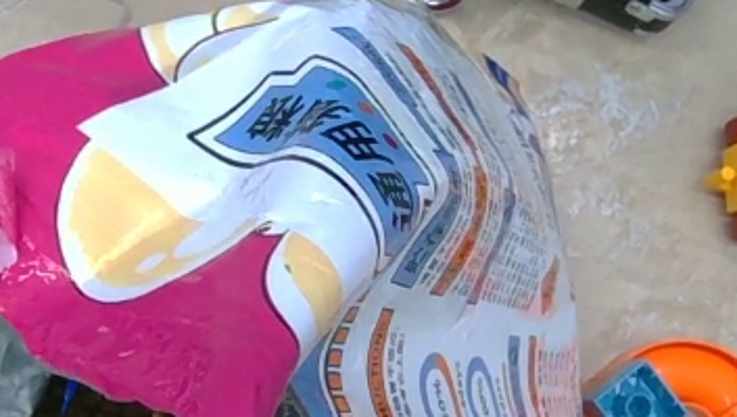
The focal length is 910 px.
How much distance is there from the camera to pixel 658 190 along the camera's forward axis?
48.1 centimetres

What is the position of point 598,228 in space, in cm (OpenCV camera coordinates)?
(11.4, 1.1, 47.2)

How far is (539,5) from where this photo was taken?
0.493 metres

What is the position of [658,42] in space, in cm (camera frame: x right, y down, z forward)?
(14.8, -8.5, 49.8)

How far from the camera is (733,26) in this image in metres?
0.505

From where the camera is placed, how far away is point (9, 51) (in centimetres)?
45.1

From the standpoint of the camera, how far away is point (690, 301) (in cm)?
47.1

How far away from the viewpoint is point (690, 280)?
47.3cm

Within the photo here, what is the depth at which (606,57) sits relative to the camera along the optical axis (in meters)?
0.492

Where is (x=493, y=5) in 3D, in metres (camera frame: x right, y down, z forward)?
(0.063, -0.104, 0.490)

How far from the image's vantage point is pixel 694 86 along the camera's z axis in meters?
0.495

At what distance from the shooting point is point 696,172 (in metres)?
0.485
